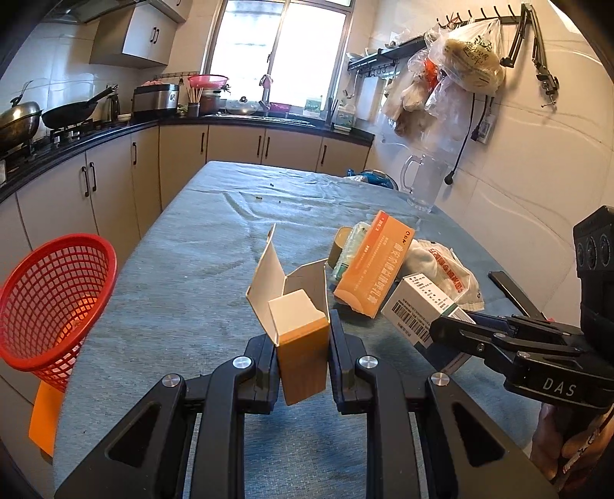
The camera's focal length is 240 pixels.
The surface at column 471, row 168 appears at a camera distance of 25 in.
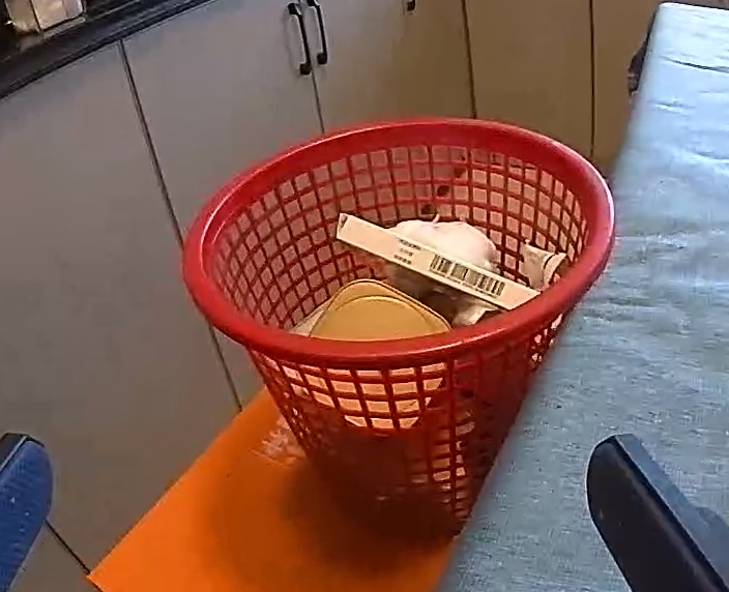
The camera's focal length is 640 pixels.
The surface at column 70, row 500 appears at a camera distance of 30 in.
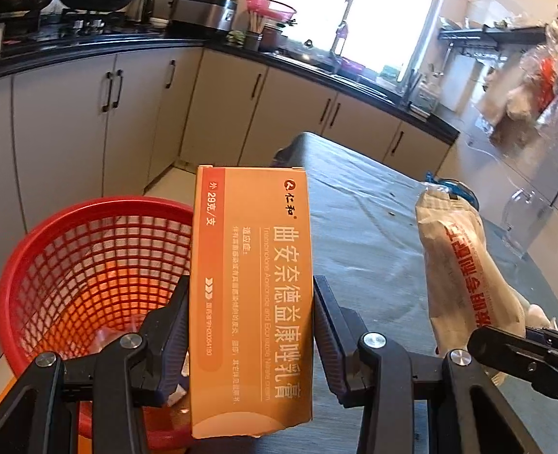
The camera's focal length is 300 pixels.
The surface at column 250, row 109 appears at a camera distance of 57 in.
